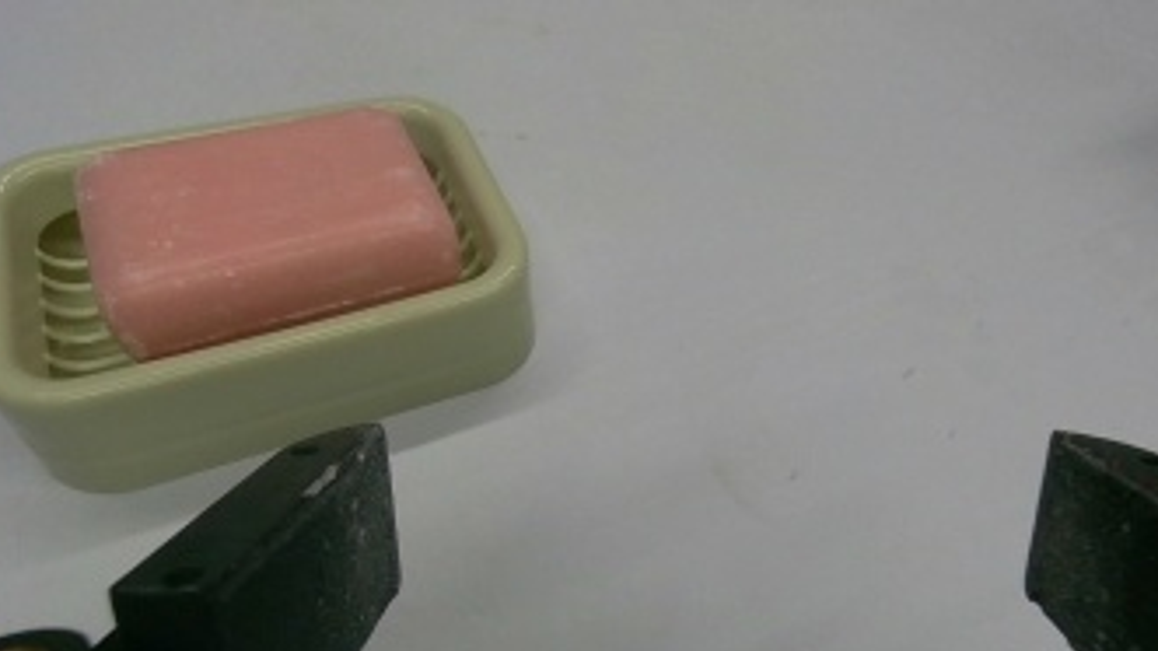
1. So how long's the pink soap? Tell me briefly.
Approximately 7.4 centimetres.
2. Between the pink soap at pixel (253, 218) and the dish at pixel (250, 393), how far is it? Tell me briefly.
Roughly 3.9 centimetres in a straight line.
